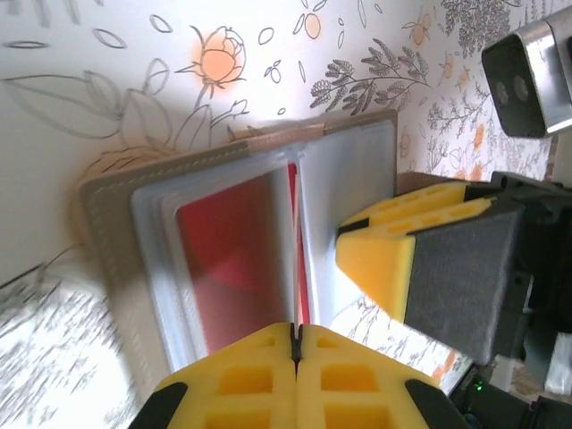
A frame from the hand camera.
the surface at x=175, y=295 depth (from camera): 0.114 m
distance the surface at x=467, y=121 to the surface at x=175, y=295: 0.259 m
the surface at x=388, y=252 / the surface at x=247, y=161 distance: 0.062 m
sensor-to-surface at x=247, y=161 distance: 0.127 m
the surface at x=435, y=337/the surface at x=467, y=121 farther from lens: the surface at x=467, y=121
